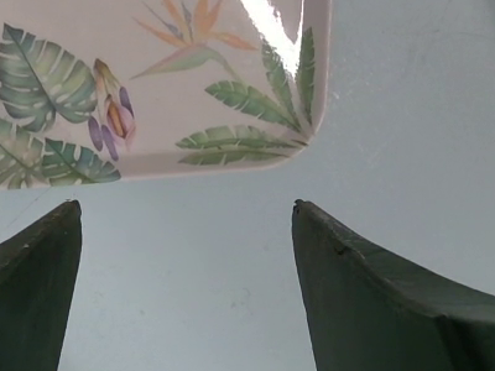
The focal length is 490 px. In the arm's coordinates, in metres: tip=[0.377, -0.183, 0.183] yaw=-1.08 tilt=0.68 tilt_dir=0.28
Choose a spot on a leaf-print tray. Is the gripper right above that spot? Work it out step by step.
Leaf-print tray: pixel (27, 20)
Where the gripper would land: (148, 125)
Error right in the picture: about -0.069 m
Error up in the picture: about 0.066 m
Picture right, in the arm's axes = (cos(yaw), sin(yaw)) = (cos(-1.08), sin(-1.08)) = (0.471, -0.882)
Picture up, in the arm's axes = (-sin(yaw), cos(yaw)) = (0.882, 0.471)
Move = error right * picture right + error up * picture up = -0.069 * (0.471, -0.882) + 0.066 * (0.882, 0.471) = (0.026, 0.092) m
Goal = tip + move = (0.377, -0.183) + (0.026, 0.092) = (0.403, -0.091) m
Length of the move = sqrt(0.026^2 + 0.092^2) = 0.096 m
Lined up (within 0.02 m)? 0.096 >= 0.02, so no
